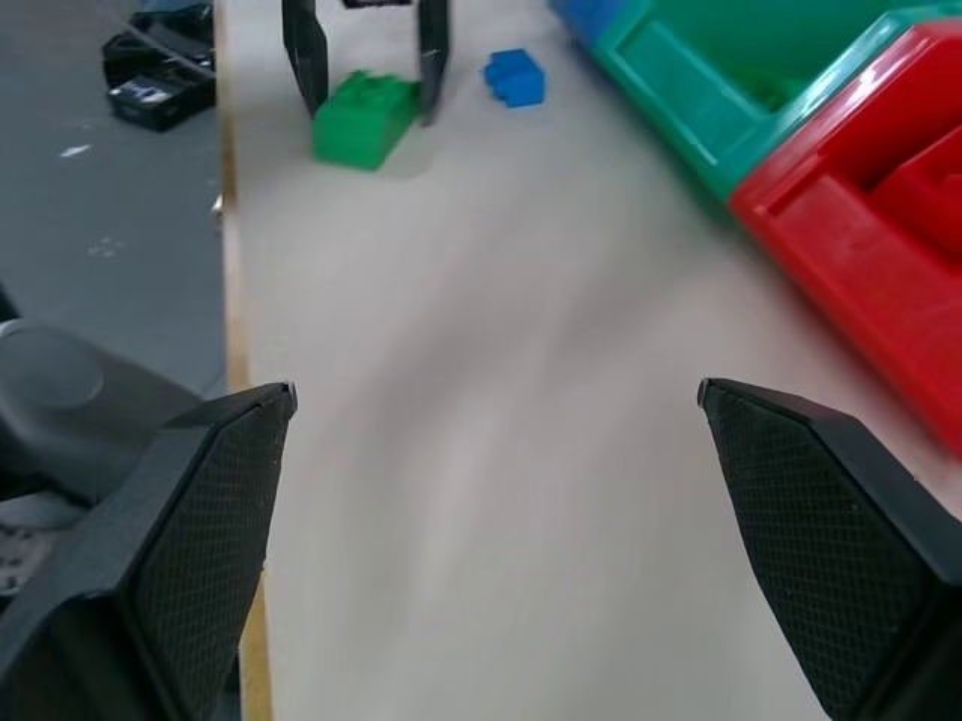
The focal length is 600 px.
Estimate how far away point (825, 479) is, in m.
0.069
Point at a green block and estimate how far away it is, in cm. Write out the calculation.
Location: (372, 108)
Endpoints: (318, 110), (408, 128)
Apparent size = sqrt((408 - 318)^2 + (128 - 110)^2) = 92 px
Real size: about 4.2 cm
Distance from the camera = focal length * real size / apparent size = 600 * 4.2 / 92 = 27.4 cm
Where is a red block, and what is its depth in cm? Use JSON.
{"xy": [853, 203], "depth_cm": 17.0}
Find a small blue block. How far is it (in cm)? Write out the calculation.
Location: (516, 78)
Endpoints: (487, 83), (544, 74)
Apparent size = sqrt((544 - 487)^2 + (83 - 74)^2) = 58 px
Real size: about 2.9 cm
Distance from the camera = focal length * real size / apparent size = 600 * 2.9 / 58 = 30.0 cm
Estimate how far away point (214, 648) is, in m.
0.069
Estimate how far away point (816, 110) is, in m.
0.181
